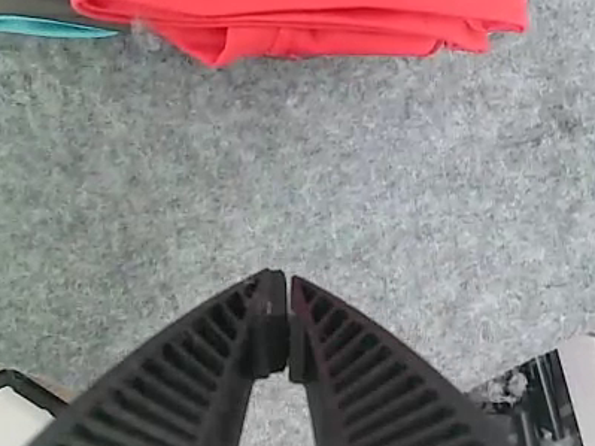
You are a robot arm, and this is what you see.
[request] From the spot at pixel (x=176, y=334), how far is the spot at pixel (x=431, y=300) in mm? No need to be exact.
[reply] roughly 207 mm
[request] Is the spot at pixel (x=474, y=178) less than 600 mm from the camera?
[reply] yes
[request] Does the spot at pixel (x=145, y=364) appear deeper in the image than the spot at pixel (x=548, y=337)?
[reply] no
